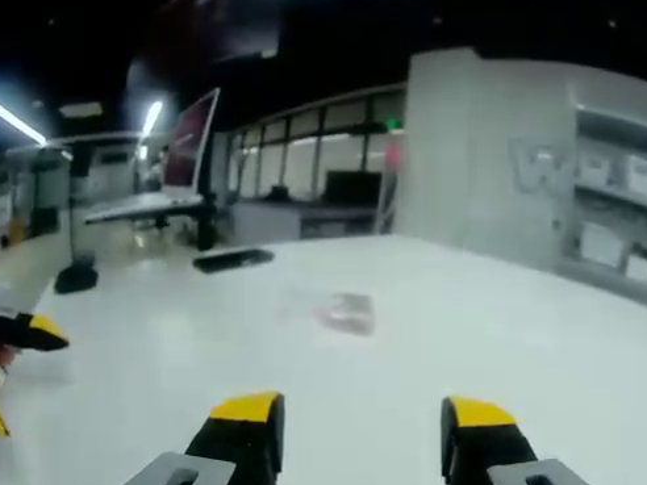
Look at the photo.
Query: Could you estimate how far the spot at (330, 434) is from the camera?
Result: 16 centimeters.
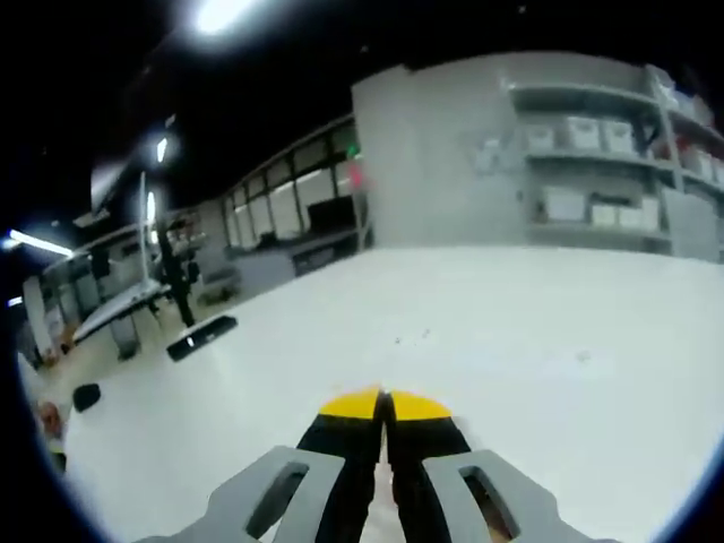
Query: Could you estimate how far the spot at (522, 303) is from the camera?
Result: 35 centimeters.
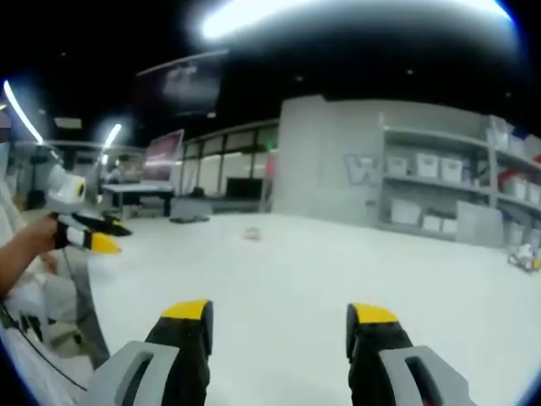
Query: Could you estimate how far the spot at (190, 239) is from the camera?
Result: 48 centimeters.
